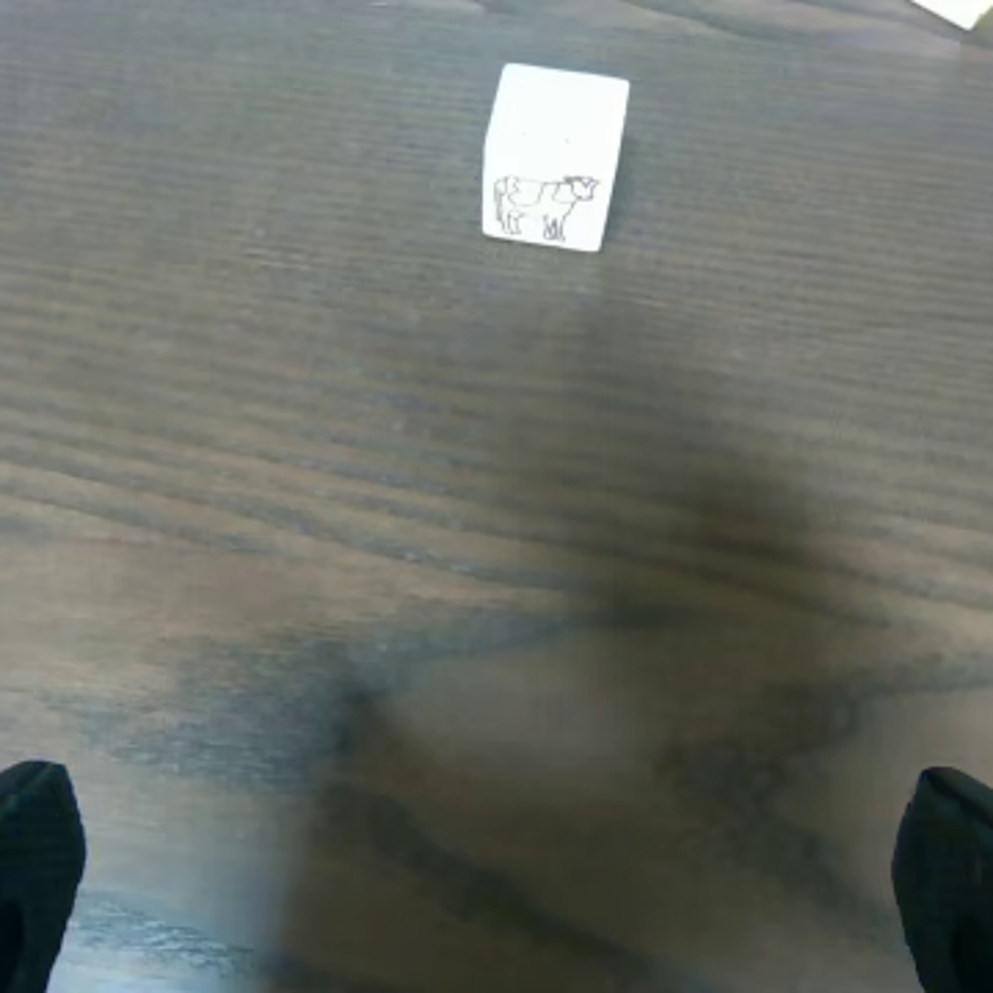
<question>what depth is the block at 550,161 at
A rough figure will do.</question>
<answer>about 21 centimetres</answer>
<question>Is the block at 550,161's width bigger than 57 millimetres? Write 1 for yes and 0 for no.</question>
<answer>0</answer>
